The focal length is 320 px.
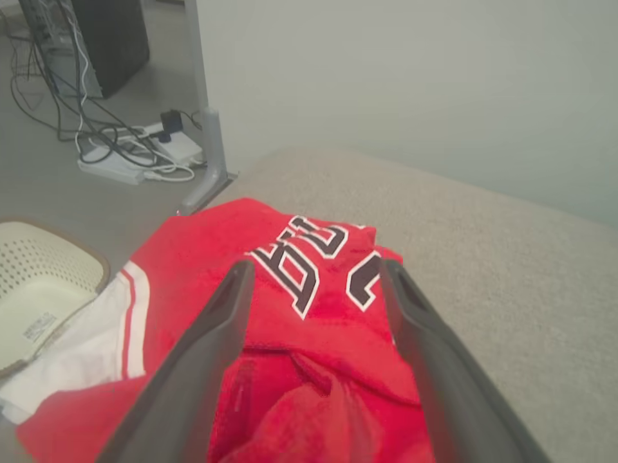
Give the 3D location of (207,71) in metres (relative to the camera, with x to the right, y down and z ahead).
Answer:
(-0.217, -0.343, 0.692)

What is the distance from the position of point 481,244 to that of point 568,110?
1.323 feet

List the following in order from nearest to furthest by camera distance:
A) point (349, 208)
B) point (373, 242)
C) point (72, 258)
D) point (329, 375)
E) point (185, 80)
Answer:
point (329, 375), point (373, 242), point (349, 208), point (72, 258), point (185, 80)

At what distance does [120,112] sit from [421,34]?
48.39 inches

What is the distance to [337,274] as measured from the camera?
0.19 metres

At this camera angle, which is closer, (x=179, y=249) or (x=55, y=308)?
(x=179, y=249)

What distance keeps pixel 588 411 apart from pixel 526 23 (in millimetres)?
525

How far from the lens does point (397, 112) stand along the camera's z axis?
60.5cm

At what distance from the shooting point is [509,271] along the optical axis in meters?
0.26

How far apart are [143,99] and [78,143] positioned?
0.45 metres

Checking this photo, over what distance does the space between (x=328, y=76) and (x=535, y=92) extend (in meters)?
0.36

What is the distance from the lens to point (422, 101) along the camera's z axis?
576 mm

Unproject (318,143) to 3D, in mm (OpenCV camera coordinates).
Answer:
(20, -193, 706)

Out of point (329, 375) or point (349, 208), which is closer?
point (329, 375)

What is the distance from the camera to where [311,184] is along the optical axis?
13.64 inches

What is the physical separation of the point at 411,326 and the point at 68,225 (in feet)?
3.21

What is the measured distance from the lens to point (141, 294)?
0.648 ft

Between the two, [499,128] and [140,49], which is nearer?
[499,128]

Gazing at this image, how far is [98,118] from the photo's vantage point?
1.24m

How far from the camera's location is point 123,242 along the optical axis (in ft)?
2.57

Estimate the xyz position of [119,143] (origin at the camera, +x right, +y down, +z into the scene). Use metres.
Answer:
(-0.608, -0.282, 1.035)

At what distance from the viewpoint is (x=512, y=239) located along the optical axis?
0.29 meters

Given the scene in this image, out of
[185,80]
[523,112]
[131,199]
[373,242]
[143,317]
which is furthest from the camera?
[185,80]
